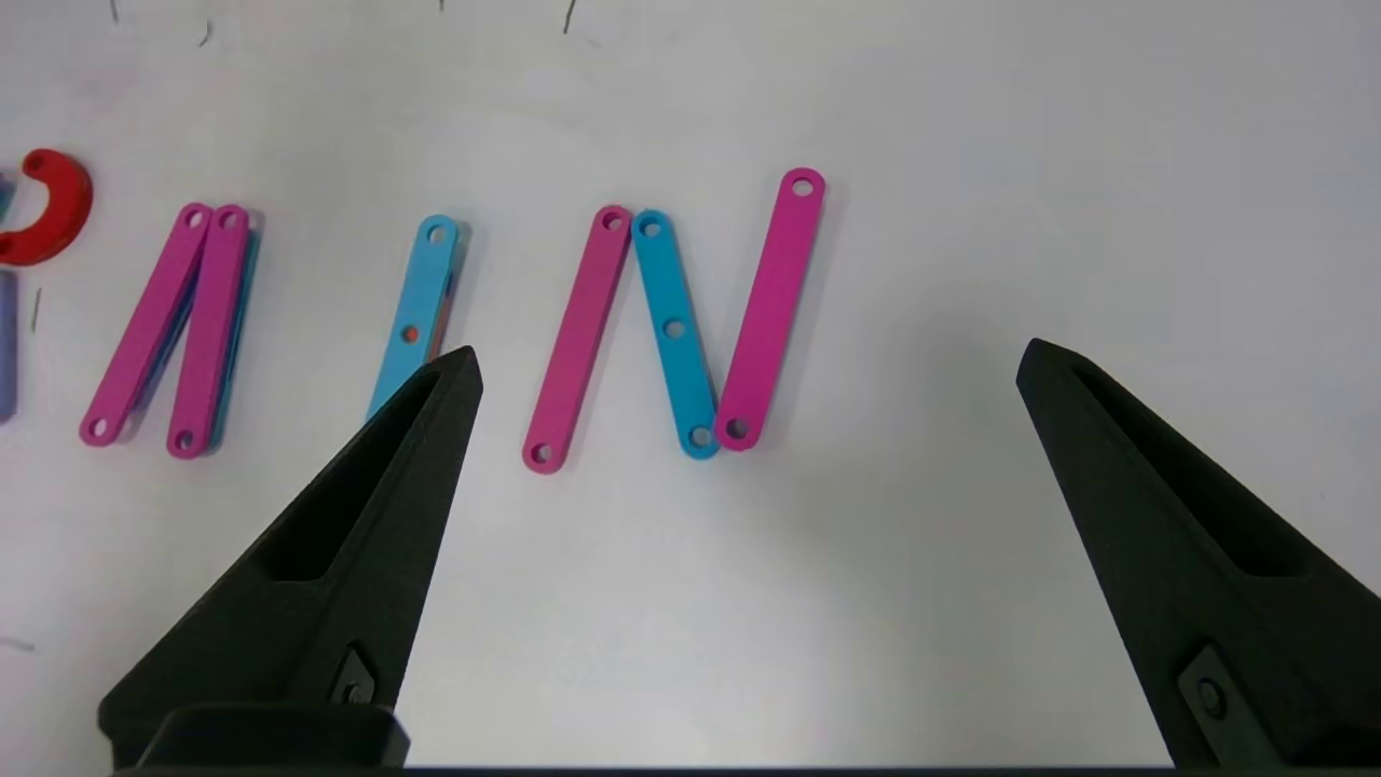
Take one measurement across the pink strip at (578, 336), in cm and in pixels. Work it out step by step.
Real span: about 12.8 cm
Opposite edges: (538, 471), (617, 207)
Span in pixels = sqrt((617 - 538)^2 + (471 - 207)^2) = 276 px
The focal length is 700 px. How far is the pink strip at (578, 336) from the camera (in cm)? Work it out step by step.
Depth = focal length * real span / span in pixels = 700 * 12.8 / 276 = 32.5 cm
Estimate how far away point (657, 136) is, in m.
0.340
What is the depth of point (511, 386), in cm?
31.9
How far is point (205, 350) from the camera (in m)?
0.335
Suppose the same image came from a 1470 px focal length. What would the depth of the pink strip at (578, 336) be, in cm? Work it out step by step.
Depth = focal length * real span / span in pixels = 1470 * 12.8 / 276 = 68.2 cm
